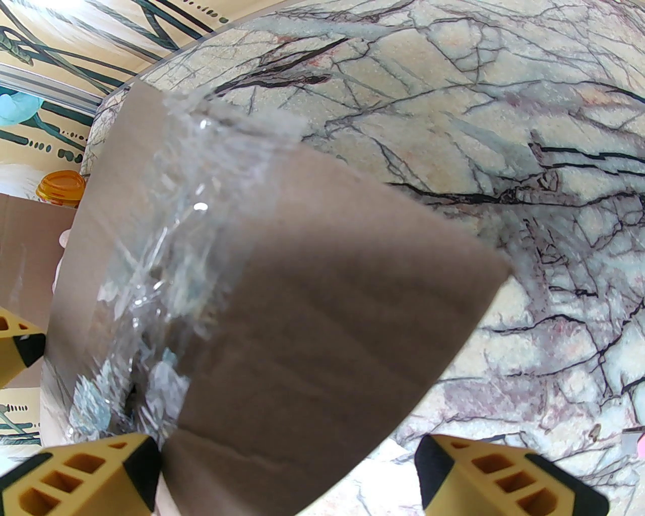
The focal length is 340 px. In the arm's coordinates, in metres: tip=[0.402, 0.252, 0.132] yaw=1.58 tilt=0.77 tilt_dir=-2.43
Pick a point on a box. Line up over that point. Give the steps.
Box: pixel (355, 296)
Where the gripper would land: (298, 429)
Gap right in the image ≈ 0.021 m
Gap up in the image ≈ 0.040 m
Image right, in the arm's axes = (cos(yaw), sin(yaw)) = (cos(1.58), sin(1.58)) = (-0.009, 1.000)
Image up, in the arm's axes = (-sin(yaw), cos(yaw)) = (-1.000, -0.009)
Move = gap right · image right + gap up · image up = 0.021 · (-0.009, 1.000) + 0.040 · (-1.000, -0.009) = (-0.040, 0.021) m
New position = tip + move = (0.402, 0.252) + (-0.040, 0.021) = (0.362, 0.273) m
Length of the move = √((-0.040)² + 0.021²) = 0.045 m
Lined up to begin with (within 0.02 m)? 0.045 ≥ 0.02, so no
